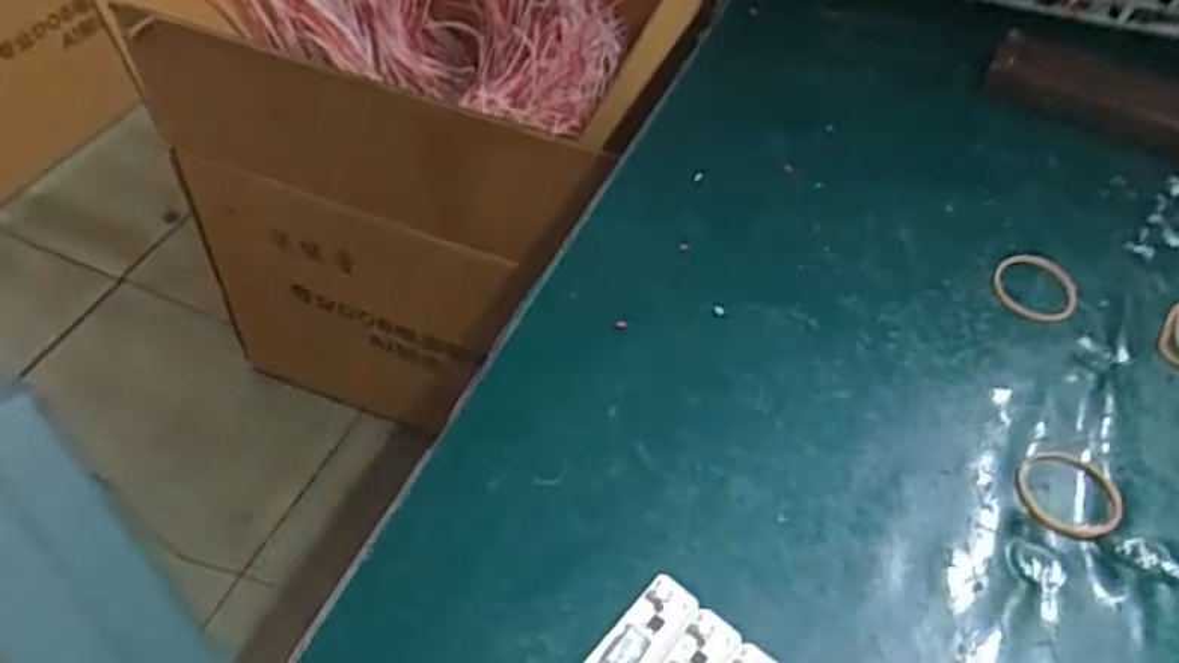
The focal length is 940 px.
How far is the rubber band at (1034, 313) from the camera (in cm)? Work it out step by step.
Edges: (992, 288), (1077, 288)
Real size ≈ 3.1 cm
Size in the image = 1077 − 992 = 85 px
Distance = focal length × real size / size in the image = 940 × 3.1 / 85 = 34.3 cm
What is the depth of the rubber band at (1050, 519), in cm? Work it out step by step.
Edges: (1017, 496), (1122, 496)
Real size ≈ 3.3 cm
Size in the image = 1122 − 1017 = 105 px
Distance = focal length × real size / size in the image = 940 × 3.3 / 105 = 29.5 cm
